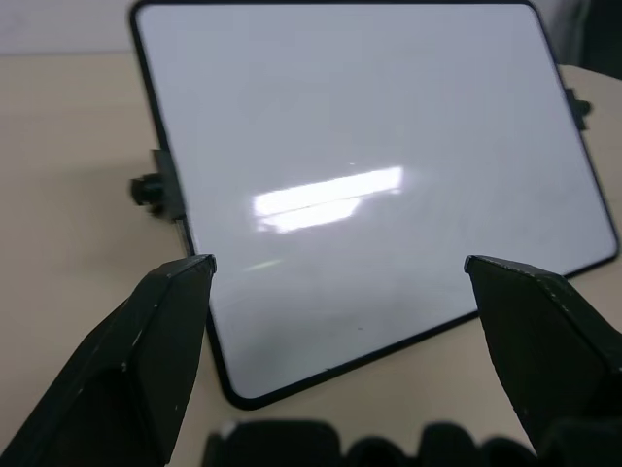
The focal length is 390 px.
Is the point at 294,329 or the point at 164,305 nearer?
the point at 164,305

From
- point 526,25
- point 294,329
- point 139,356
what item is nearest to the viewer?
point 139,356

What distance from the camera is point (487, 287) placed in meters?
0.09

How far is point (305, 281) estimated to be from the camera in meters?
0.18

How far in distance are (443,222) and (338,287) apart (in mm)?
76

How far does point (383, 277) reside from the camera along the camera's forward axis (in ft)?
0.65

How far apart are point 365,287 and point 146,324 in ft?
0.46

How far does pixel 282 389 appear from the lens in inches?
6.76

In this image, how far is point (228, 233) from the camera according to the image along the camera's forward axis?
177 millimetres

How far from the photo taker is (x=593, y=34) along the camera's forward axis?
0.86 m

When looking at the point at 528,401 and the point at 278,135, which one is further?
the point at 278,135

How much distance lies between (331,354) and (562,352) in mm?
126

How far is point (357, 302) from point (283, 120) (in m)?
0.10

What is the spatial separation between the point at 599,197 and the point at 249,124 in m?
0.26

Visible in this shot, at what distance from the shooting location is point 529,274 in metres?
0.08

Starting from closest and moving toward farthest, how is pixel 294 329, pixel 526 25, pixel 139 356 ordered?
pixel 139 356 < pixel 294 329 < pixel 526 25

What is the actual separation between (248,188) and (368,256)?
7.0cm

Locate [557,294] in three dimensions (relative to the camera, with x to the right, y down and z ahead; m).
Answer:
(0.046, 0.011, 0.071)

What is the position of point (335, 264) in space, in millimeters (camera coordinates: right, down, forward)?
(12, 14, 191)

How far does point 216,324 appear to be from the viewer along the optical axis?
0.17 m

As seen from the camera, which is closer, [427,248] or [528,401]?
[528,401]

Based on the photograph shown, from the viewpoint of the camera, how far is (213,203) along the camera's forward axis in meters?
0.18

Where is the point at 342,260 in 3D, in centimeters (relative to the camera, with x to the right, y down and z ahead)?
(1.6, 1.2, 19.2)
